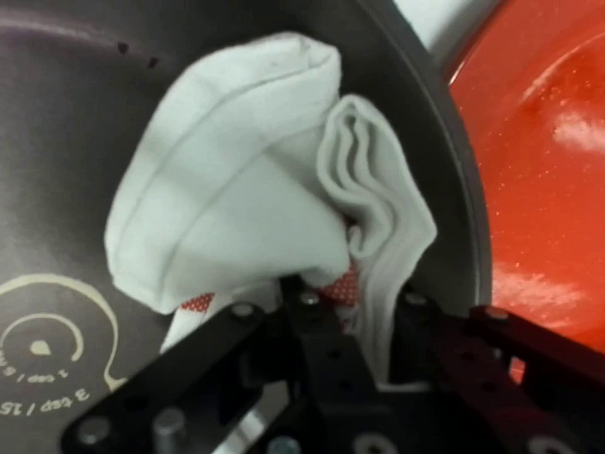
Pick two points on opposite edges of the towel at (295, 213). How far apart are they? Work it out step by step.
True size ≈ 9.0 cm
Edges: (133, 157), (420, 256)
Apparent size = √((420 - 133)² + (256 - 157)²) = 304 px
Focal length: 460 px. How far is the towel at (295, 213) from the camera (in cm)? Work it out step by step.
Distance = focal length · true size / apparent size = 460 · 9.0 / 304 = 13.6 cm
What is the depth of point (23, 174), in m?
0.15
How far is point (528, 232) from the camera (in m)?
0.22
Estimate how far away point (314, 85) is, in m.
0.14
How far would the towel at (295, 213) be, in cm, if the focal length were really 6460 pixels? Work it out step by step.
Distance = focal length · true size / apparent size = 6460 · 9.0 / 304 = 191.2 cm
